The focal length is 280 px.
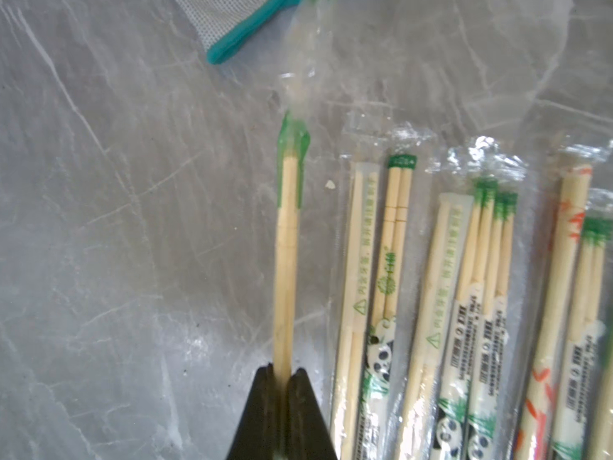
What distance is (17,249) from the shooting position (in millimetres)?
126

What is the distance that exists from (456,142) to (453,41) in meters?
0.045

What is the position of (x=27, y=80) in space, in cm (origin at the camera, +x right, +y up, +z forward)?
(-14.1, 7.1, 12.4)

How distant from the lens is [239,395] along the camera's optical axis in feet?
0.438

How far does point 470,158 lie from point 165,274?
0.154 m

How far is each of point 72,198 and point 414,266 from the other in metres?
0.171

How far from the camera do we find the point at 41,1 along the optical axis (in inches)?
4.88

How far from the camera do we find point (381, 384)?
5.25 inches

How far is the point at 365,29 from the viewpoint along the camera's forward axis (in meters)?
0.136

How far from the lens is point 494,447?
13.9cm

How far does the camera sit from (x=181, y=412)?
13.2cm

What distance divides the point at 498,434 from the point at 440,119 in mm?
139

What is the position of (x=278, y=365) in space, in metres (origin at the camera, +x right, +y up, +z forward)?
(-0.010, -0.042, 0.093)

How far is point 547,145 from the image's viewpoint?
142mm

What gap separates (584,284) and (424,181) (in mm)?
84

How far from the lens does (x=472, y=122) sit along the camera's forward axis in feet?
0.459

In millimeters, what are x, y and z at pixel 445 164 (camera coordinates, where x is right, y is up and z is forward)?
(64, 29, 139)

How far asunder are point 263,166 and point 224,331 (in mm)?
78
